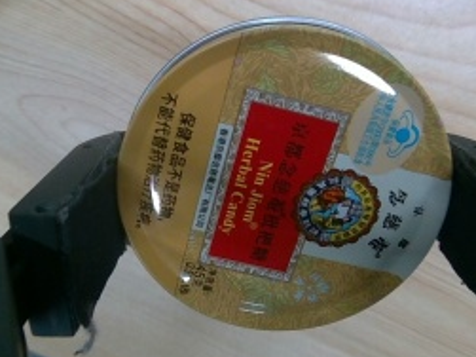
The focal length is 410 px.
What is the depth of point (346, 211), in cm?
8.6
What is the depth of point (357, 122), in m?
0.081
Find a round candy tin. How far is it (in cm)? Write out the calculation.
Position in the image: (285, 158)
Edges: (120, 173), (450, 173)
Apparent size = 450 - 120 = 330 px
Physical size ≈ 6.9 cm
Distance = focal length * physical size / apparent size = 410 * 6.9 / 330 = 8.6 cm
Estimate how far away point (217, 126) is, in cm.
8.2
